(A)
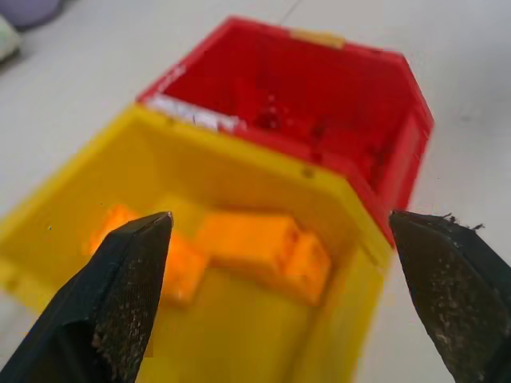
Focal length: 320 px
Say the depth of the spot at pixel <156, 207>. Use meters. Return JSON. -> {"value_m": 0.220}
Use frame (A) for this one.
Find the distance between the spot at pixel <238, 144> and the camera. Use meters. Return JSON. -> {"value_m": 0.169}
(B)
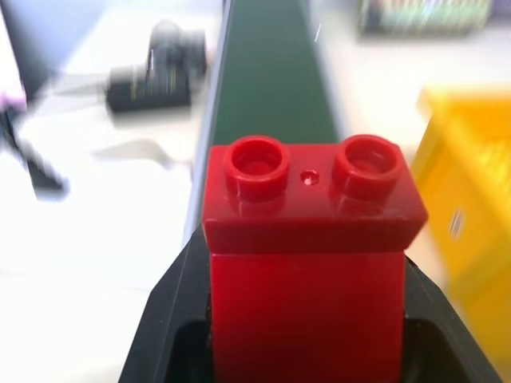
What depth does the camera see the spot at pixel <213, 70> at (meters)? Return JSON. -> {"value_m": 0.304}
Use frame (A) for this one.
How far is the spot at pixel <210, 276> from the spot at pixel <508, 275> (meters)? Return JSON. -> {"value_m": 0.164}
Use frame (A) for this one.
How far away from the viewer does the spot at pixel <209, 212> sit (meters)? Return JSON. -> {"value_m": 0.217}
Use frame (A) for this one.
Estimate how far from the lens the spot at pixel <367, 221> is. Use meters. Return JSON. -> {"value_m": 0.160}
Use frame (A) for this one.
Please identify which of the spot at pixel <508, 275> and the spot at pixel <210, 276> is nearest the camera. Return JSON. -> {"value": "spot at pixel <508, 275>"}
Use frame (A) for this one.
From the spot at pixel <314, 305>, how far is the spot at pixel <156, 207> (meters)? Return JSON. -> {"value_m": 0.123}
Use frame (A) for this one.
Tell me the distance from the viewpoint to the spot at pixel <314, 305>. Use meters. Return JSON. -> {"value_m": 0.180}
